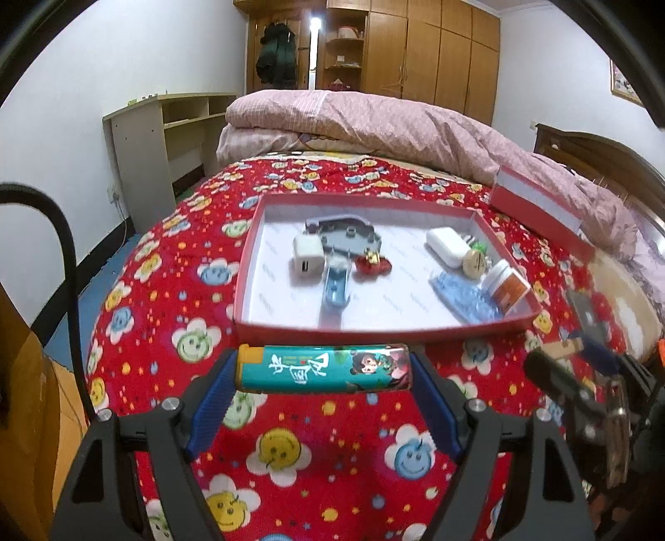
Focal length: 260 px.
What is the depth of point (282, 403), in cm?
15.5
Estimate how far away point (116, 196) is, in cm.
100.3
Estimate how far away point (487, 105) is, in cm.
193.4
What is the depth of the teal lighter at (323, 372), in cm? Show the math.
Actual size ≈ 2.1 cm
Opposite edges: (323, 346), (323, 393)
Size in pixels = 393 - 346 = 47 px
Distance = focal length * actual size / size in pixels = 260 * 2.1 / 47 = 11.6 cm
